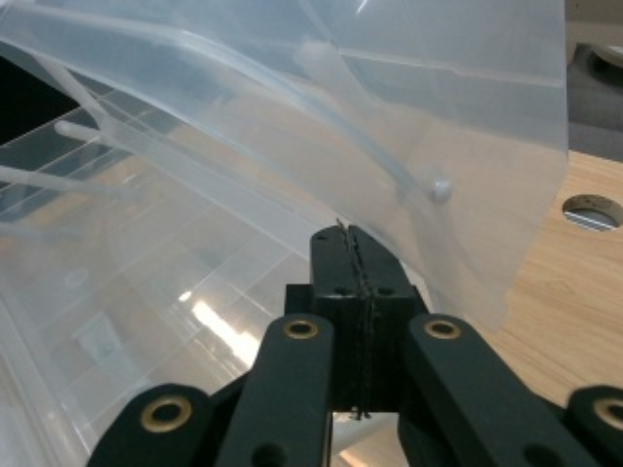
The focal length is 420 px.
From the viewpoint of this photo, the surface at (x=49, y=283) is 431 mm away.
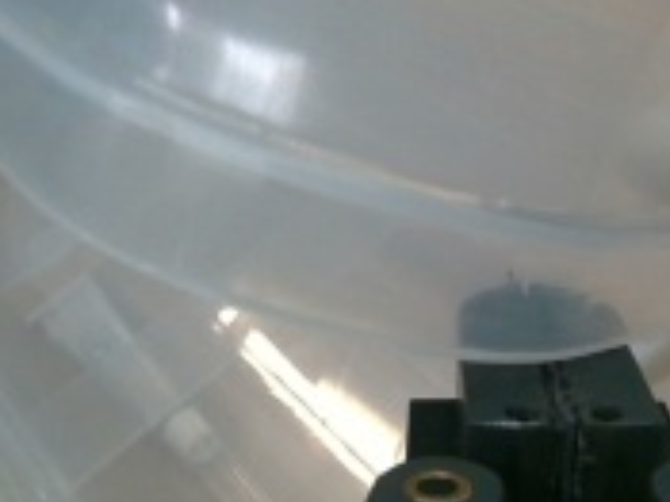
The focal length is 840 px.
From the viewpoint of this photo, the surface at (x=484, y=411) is 83 mm away.
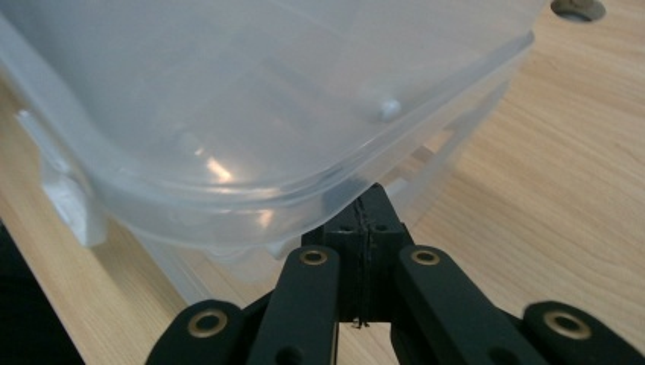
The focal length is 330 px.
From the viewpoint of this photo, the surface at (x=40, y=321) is 255 mm away.
